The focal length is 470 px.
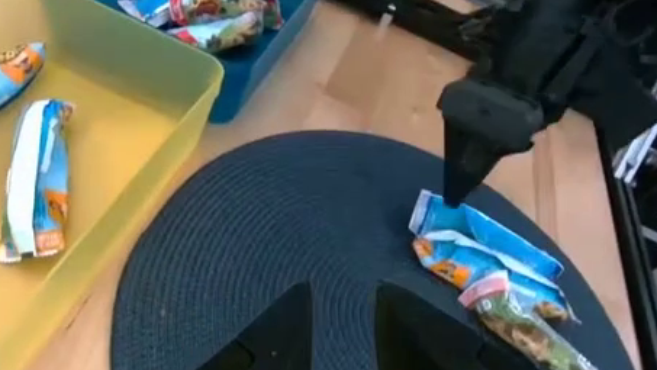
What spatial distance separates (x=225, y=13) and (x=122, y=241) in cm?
26.3

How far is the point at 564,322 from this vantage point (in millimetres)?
383

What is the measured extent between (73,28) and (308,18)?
0.28m

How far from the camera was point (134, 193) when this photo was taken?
26.6cm

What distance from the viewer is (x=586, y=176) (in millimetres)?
552

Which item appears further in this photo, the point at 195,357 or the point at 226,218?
the point at 226,218

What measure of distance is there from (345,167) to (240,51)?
0.16 m

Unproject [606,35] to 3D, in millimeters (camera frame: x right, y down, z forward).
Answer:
(162, -87, 298)

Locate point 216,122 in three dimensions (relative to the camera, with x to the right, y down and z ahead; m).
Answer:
(-0.095, -0.052, 0.396)

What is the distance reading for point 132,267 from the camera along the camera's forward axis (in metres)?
0.28

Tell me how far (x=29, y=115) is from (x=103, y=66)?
8.5 centimetres

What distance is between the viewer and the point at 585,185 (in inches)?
21.21

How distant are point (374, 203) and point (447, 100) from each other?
131 millimetres

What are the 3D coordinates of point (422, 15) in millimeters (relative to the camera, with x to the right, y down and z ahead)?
(117, -214, 625)

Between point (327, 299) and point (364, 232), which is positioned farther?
point (364, 232)

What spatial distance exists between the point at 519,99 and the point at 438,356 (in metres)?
0.24

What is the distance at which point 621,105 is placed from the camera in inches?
12.46

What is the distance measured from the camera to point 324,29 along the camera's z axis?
0.56 meters

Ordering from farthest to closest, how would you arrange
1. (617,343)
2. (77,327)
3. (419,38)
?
(419,38)
(617,343)
(77,327)

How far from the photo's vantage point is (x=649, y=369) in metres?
0.39

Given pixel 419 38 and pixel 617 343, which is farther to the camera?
pixel 419 38

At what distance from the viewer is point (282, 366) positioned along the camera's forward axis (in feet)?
0.21

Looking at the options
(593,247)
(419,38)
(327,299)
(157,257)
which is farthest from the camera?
(419,38)
